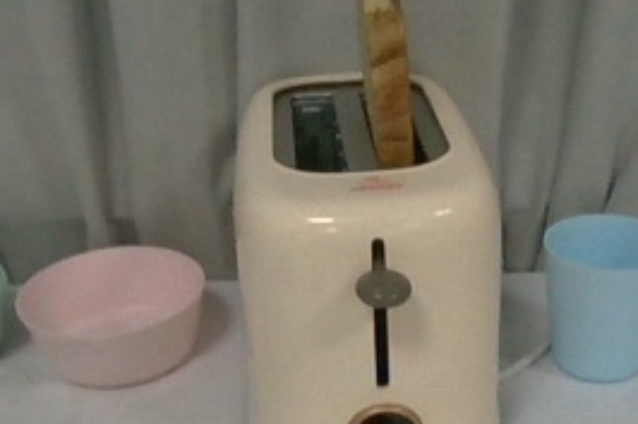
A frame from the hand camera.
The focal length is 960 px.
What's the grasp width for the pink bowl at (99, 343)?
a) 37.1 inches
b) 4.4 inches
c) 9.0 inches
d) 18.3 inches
b
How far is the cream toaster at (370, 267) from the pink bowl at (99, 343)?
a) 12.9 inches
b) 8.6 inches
b
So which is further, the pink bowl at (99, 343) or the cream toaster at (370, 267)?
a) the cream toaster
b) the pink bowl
b
